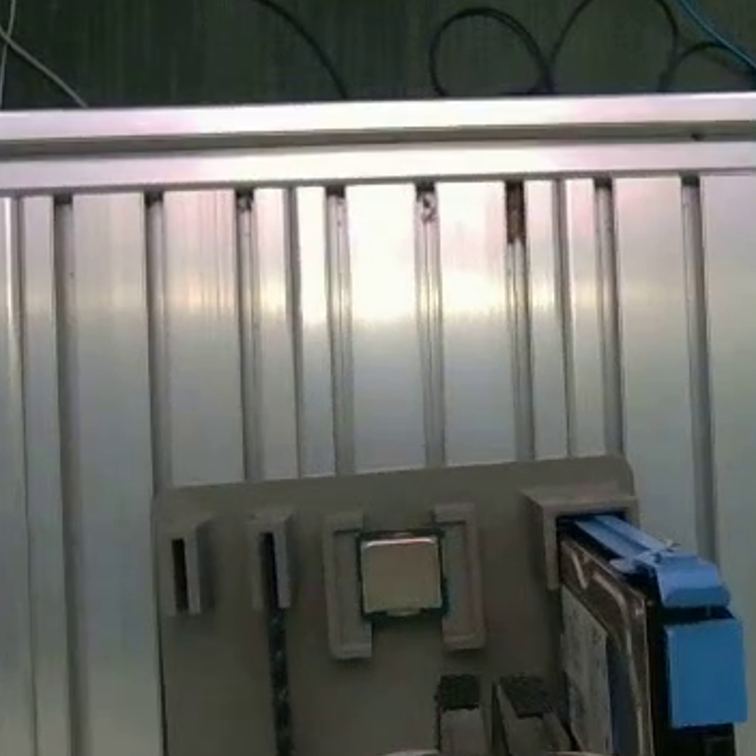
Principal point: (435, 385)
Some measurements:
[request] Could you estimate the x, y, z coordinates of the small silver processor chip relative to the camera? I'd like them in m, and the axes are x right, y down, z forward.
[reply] (-0.014, 0.079, 0.354)
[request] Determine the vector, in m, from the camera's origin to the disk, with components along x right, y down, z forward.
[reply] (0.054, 0.068, 0.228)
